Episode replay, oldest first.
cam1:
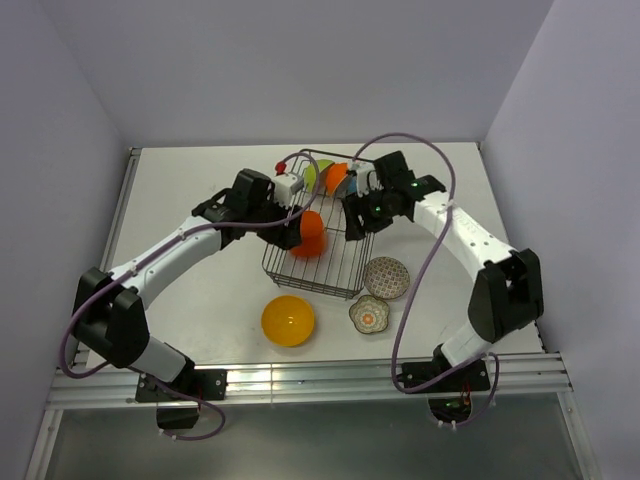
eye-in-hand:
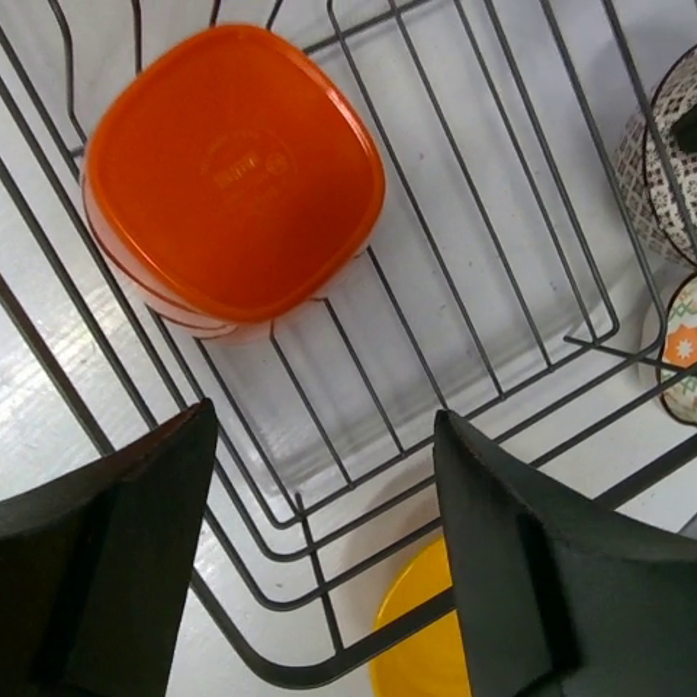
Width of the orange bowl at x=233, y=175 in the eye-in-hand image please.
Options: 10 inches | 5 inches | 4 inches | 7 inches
4 inches
